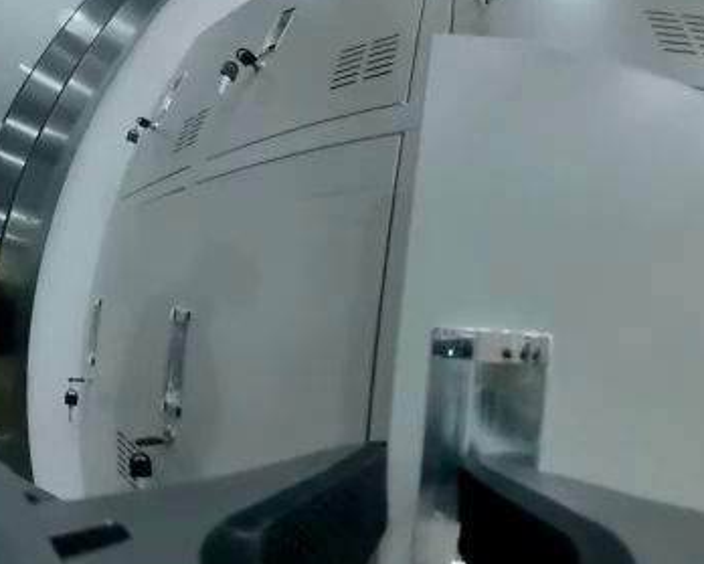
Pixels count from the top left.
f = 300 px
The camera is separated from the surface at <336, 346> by 20 centimetres.
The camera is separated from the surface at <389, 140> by 22 centimetres.
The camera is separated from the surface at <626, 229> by 12 centimetres.
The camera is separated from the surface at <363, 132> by 23 centimetres.
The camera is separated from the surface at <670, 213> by 11 centimetres.
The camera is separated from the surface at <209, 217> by 32 centimetres.
